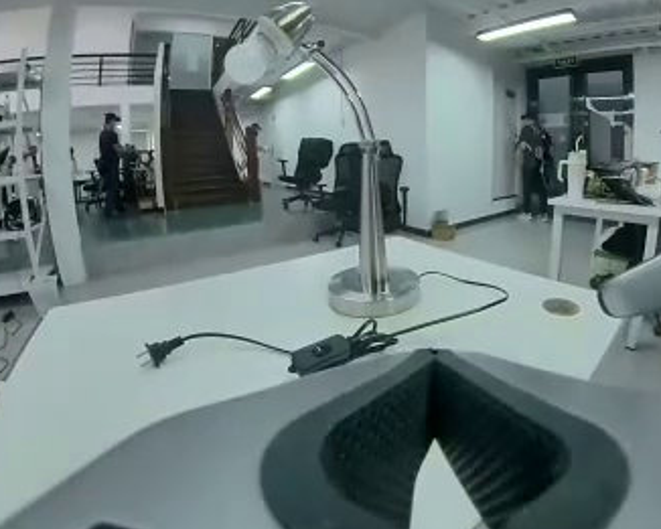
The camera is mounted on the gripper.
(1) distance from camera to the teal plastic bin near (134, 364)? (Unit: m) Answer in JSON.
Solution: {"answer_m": null}
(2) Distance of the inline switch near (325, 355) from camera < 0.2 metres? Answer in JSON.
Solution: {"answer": false}
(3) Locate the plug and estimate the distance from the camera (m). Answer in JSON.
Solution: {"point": [155, 349], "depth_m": 0.38}
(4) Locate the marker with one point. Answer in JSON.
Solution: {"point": null}
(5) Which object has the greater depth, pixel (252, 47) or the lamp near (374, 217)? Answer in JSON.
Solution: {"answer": "lamp near (374, 217)"}
